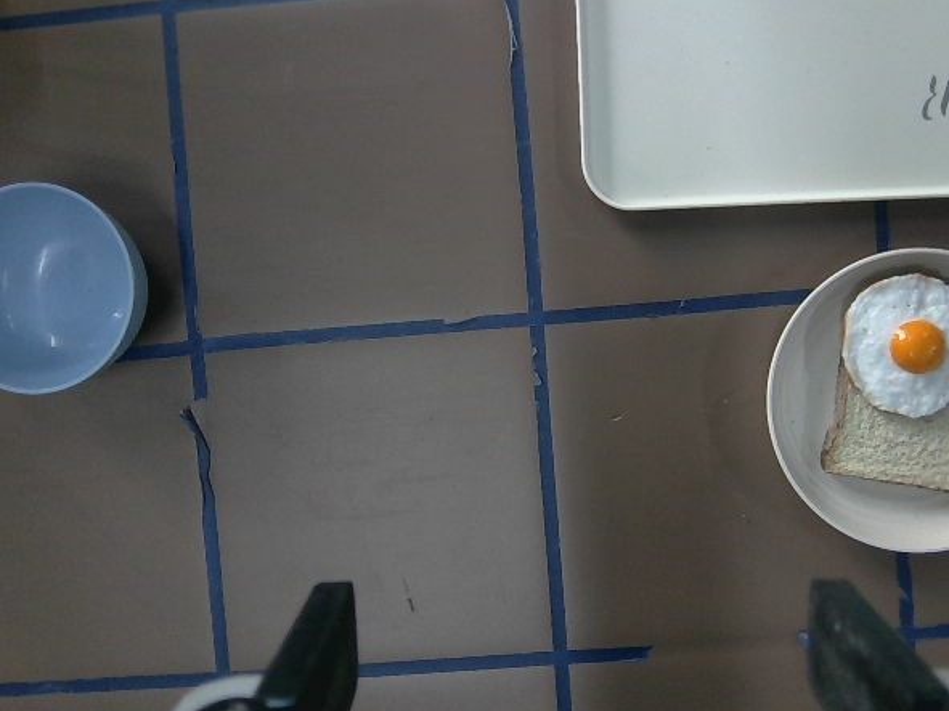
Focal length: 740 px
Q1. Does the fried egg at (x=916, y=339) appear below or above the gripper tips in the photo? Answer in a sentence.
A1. The fried egg at (x=916, y=339) appears above the gripper tips in the photo.

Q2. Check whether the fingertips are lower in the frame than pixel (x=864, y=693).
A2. No.

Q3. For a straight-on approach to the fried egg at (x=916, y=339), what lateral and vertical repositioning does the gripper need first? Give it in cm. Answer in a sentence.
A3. To center the fried egg at (x=916, y=339) on the tool axis, the gripper moves 23.9 centimetres right and 1.8 centimetres up.

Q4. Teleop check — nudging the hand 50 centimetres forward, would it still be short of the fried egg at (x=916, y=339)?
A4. no

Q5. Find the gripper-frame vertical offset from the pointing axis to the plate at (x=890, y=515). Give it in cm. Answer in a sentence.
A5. The TCP, moving up or down in the tool frame to center on the plate at (x=890, y=515), needs to go 10.4 centimetres down.

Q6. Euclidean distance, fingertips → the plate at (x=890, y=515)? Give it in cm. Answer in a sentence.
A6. The plate at (x=890, y=515) lies roughly 42.2 centimetres from the fingertips.

